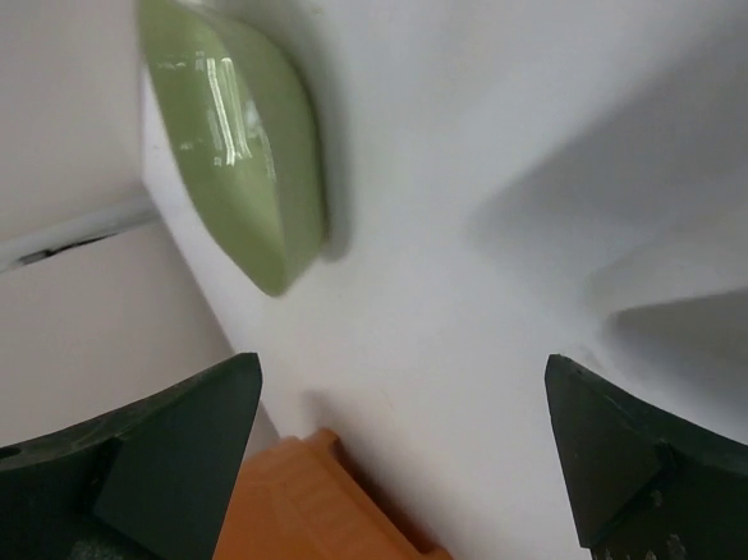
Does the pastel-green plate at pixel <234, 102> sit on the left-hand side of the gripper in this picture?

Yes

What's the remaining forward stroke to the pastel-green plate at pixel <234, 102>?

Roughly 18.0 cm

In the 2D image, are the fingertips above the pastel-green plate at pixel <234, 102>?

No

